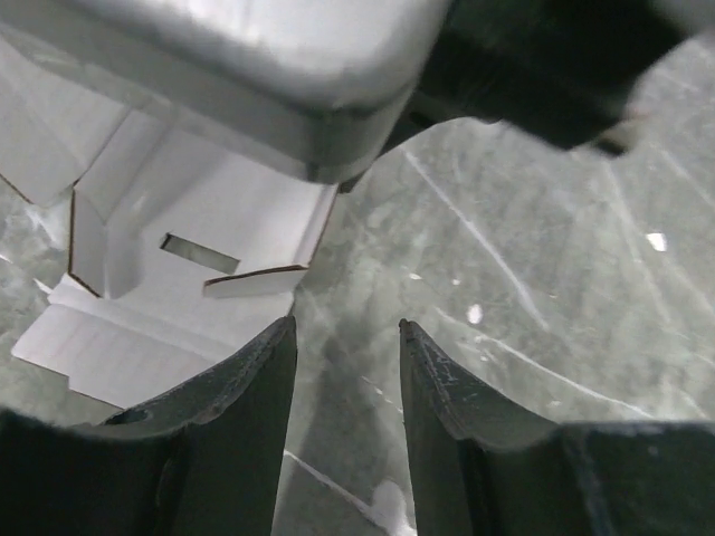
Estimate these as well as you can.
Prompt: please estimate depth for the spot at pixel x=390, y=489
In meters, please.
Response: 0.166 m

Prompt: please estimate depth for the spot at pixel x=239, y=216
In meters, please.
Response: 0.196 m

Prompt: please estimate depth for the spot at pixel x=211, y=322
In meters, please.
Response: 0.178 m

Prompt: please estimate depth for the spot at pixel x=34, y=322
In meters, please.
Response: 0.168 m

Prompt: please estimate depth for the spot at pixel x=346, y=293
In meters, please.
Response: 0.192 m

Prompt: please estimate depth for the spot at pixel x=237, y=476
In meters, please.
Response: 0.077 m

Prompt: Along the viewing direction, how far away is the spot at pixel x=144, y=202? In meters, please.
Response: 0.192 m

